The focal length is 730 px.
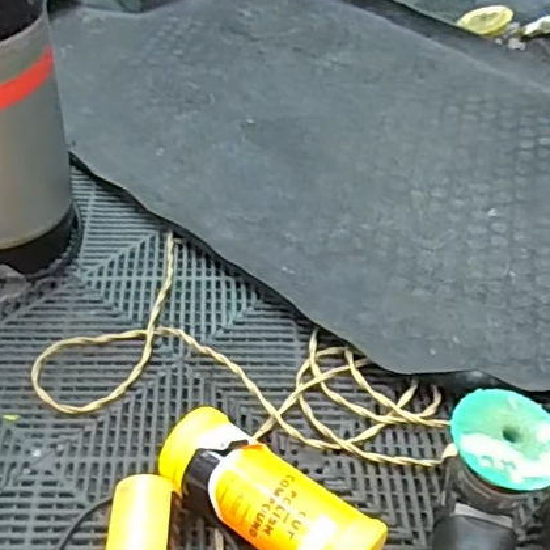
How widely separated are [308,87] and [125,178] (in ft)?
1.363

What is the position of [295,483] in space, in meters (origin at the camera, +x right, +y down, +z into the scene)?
(0.018, 0.182, 0.630)

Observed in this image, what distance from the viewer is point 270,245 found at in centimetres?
100.0

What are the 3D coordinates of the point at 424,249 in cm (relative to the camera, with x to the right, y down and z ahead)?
(20.0, -3.3, 101.4)

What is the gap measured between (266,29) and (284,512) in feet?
3.594

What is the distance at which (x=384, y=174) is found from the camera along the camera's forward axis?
1154 millimetres

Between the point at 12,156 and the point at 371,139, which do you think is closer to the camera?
the point at 12,156

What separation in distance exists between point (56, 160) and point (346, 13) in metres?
0.844

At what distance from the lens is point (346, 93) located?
4.322 ft

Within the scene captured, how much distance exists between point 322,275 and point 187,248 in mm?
182

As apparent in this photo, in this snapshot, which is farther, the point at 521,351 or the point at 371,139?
the point at 371,139

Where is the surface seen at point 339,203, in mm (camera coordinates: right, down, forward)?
(93, -102, 1088)

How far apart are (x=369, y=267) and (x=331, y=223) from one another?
0.338ft

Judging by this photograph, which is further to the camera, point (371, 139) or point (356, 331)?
point (371, 139)

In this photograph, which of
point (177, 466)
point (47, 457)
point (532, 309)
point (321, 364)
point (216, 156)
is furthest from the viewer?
point (216, 156)

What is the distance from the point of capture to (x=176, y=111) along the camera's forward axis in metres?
1.255

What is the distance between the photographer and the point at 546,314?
942 millimetres

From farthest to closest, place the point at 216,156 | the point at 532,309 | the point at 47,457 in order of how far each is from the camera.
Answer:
the point at 216,156 → the point at 532,309 → the point at 47,457

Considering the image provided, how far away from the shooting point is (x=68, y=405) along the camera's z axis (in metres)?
0.792

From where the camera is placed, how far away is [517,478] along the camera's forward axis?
603mm

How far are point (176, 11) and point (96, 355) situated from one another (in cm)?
91.7

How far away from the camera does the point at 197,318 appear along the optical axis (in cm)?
89.9

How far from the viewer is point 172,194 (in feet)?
3.487
